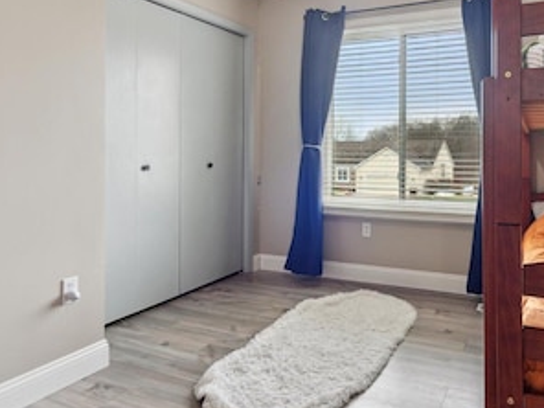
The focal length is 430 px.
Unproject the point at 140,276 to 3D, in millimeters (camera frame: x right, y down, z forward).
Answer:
(-777, 413, 2990)

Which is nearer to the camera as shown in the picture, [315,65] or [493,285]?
[493,285]

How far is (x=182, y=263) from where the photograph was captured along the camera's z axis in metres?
3.28

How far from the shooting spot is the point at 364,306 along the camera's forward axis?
282cm

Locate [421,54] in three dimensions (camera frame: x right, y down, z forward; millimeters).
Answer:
(1152, -1147, 2975)

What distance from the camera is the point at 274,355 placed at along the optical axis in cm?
223

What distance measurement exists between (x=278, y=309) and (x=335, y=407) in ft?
3.70

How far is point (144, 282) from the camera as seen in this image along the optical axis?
3.02 meters

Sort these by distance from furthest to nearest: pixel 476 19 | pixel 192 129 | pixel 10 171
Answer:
1. pixel 192 129
2. pixel 476 19
3. pixel 10 171

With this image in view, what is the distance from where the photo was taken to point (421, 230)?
3.10m

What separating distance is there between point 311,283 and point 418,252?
845 mm

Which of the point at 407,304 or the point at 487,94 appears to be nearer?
the point at 487,94

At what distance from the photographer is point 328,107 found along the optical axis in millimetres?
3297

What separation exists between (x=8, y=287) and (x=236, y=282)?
5.89 feet

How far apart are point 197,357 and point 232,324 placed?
408 millimetres

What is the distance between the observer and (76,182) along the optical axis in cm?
215

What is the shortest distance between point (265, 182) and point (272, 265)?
699mm

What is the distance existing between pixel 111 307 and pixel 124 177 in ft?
2.50

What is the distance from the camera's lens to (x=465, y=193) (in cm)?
295

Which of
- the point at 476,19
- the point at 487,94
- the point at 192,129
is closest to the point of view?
the point at 487,94

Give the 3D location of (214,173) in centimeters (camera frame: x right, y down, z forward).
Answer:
(-41, -27, 346)

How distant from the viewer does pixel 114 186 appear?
9.04ft
